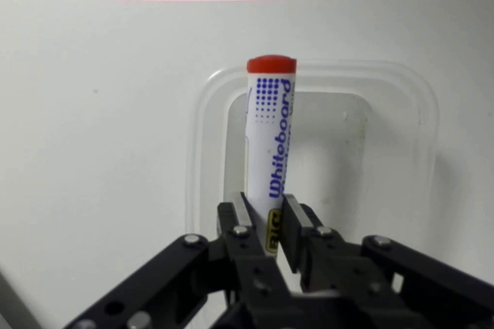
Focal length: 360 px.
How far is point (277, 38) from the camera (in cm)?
20.9
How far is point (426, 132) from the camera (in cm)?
21.2
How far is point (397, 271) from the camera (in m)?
0.12
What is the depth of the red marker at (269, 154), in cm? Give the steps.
Actual size ≈ 1.7 cm
Opposite edges: (247, 153), (287, 155)
Apparent size = sqrt((287 - 247)^2 + (155 - 153)^2) = 40 px
Distance = focal length * actual size / apparent size = 360 * 1.7 / 40 = 15.3 cm
